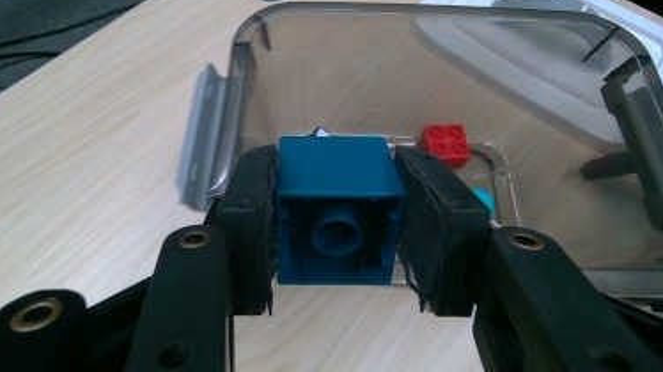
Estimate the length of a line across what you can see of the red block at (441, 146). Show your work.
True span ~ 3.6 cm
Endpoints: (421, 146), (467, 146)
Span in pixels = 467 - 421 = 46 px
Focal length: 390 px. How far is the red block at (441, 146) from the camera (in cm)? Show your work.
Depth = focal length * true span / span in pixels = 390 * 3.6 / 46 = 30.5 cm
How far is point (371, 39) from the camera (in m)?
0.253
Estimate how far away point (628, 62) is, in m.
0.221
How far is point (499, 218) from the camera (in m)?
0.308
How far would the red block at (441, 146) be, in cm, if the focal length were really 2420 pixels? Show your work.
Depth = focal length * true span / span in pixels = 2420 * 3.6 / 46 = 189.4 cm
